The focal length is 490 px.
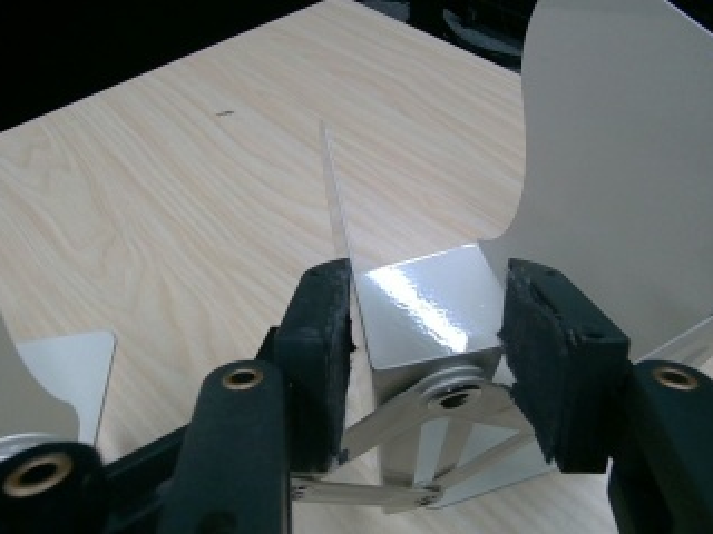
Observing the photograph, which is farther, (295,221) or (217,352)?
(295,221)

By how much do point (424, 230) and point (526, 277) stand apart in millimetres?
223

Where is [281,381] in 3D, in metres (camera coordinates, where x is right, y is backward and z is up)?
(-0.010, -0.068, -0.016)

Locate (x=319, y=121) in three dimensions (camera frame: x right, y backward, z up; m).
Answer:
(-0.029, -0.392, 0.118)

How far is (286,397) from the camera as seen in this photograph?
0.07 m

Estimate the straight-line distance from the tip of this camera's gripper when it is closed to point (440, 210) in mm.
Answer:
220

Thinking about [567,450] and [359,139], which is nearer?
[567,450]

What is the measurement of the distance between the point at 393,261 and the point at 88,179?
23.8 centimetres

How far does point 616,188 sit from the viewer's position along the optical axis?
0.18 m

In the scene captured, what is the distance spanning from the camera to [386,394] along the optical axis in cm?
9.7

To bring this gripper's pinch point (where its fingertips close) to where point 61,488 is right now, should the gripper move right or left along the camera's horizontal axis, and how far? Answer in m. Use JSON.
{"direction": "left", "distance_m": 0.048}

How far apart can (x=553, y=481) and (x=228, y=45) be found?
0.47m

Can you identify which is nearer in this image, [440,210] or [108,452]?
[108,452]

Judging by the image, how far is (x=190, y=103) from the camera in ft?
1.38

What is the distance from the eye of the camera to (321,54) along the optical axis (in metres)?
0.46

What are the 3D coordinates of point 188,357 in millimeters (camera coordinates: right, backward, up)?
(-90, -266, -49)

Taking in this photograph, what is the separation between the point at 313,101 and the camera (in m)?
0.41

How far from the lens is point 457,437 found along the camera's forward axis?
0.13m

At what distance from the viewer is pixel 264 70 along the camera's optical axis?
44.9 cm

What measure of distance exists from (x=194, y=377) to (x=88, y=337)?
7.0 cm

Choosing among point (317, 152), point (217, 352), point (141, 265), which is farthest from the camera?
point (317, 152)

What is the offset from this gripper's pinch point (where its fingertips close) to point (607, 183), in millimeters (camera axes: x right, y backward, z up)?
(85, -77, 40)

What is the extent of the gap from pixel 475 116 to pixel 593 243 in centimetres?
21.7

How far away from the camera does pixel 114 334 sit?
0.28 metres

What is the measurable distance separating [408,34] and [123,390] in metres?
0.41

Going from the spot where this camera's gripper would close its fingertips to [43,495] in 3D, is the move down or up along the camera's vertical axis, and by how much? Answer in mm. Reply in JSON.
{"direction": "down", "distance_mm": 18}

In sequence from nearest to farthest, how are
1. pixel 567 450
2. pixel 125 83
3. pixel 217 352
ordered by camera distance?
pixel 567 450
pixel 217 352
pixel 125 83
